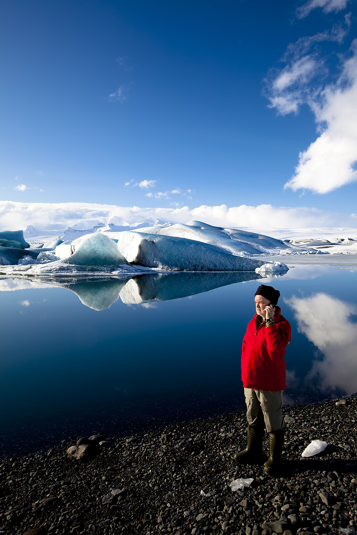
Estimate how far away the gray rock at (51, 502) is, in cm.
156.2
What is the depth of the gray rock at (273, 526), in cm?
129.8
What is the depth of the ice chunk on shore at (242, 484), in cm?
160.8
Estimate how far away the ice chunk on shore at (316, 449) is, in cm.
185.0
